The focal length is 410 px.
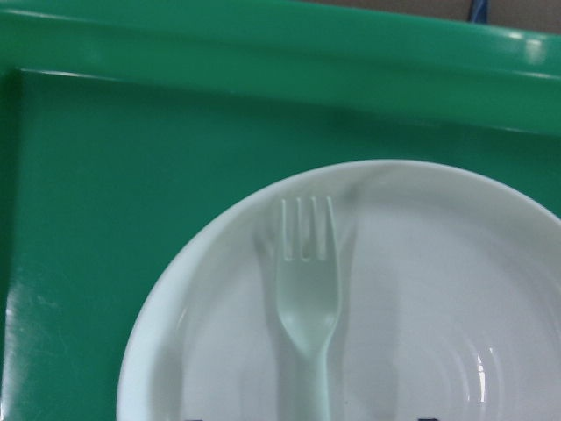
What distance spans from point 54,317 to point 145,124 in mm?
82

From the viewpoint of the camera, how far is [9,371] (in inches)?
6.23

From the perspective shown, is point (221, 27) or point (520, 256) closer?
point (221, 27)

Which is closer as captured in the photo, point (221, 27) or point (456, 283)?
point (221, 27)

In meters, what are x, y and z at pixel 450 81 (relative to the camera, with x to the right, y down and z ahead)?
(0.054, -0.042, 0.129)

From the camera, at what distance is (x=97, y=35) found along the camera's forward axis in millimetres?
128

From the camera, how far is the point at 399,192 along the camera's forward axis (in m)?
0.146

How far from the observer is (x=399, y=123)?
0.496 feet

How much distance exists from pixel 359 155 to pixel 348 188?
0.59 inches

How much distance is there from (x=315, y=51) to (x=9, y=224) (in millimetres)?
129

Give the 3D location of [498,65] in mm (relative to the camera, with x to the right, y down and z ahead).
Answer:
(65, -44, 121)

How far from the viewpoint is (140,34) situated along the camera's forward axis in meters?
0.125

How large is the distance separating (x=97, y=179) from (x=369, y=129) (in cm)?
10.3

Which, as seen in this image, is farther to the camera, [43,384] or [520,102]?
[43,384]

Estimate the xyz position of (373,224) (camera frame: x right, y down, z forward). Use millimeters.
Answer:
(34, 4, 150)

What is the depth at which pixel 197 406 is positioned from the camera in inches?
5.85

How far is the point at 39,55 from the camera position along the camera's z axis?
14.2cm

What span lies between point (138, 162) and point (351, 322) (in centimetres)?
9.9

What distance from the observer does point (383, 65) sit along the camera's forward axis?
0.125m

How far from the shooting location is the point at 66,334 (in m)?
0.158

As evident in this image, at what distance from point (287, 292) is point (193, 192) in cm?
5.1
